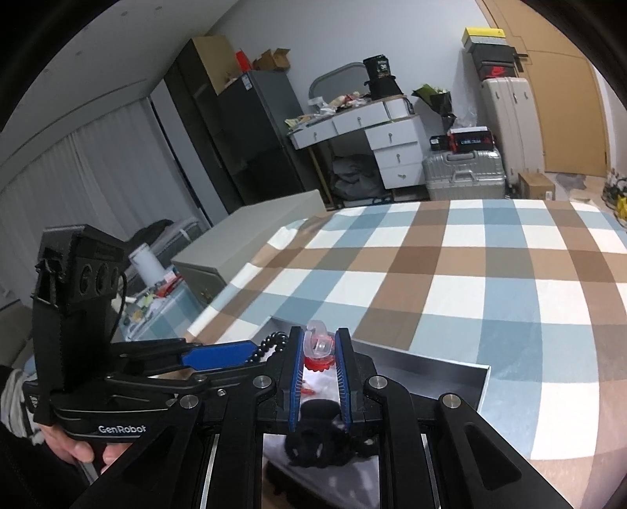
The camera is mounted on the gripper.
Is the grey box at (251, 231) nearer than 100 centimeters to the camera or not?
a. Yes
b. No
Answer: a
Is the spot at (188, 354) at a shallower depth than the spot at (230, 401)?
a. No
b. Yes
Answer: a
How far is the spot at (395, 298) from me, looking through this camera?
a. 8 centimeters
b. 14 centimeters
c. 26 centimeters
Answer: c
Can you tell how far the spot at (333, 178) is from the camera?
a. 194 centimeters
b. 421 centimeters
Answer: a
